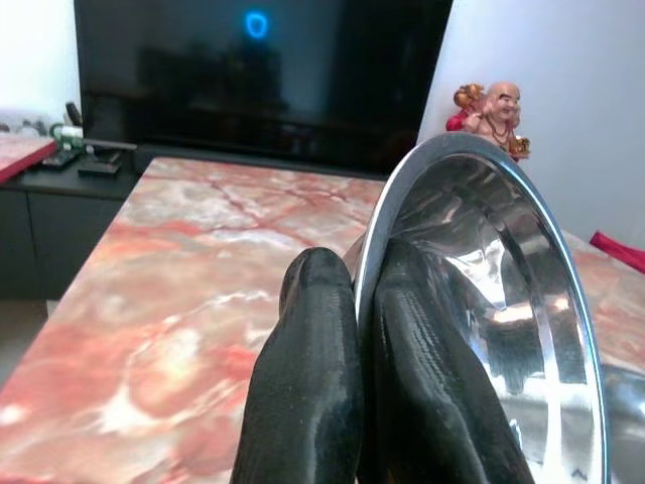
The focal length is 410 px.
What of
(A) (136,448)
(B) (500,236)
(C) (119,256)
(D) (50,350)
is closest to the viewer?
(B) (500,236)

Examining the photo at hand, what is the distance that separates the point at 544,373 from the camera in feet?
0.561

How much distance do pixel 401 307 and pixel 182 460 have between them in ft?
0.774

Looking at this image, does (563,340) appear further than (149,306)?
No

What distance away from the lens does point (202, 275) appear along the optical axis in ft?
1.464

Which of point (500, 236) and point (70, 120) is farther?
point (70, 120)

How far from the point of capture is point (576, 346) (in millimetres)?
168

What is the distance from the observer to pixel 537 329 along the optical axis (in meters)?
0.174

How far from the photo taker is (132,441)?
0.251 m

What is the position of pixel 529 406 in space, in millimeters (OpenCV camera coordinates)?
(85, 69, 168)

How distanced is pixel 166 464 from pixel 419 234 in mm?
206

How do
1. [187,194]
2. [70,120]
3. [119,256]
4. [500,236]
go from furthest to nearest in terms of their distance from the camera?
[70,120] → [187,194] → [119,256] → [500,236]

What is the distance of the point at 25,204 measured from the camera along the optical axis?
3.310 ft

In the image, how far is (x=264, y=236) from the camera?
22.55 inches

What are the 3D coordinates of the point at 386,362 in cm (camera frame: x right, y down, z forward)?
(1.0, 1.9, 6.5)

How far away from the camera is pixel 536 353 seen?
0.568 feet

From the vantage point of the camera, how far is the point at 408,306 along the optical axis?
69mm

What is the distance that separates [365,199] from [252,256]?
0.374 meters

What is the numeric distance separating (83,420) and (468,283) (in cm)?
25.0

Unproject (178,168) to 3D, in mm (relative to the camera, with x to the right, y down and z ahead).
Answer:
(-289, -143, 808)

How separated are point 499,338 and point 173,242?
428mm

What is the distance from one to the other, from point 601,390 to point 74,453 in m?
0.276

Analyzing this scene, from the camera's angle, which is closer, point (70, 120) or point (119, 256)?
point (119, 256)
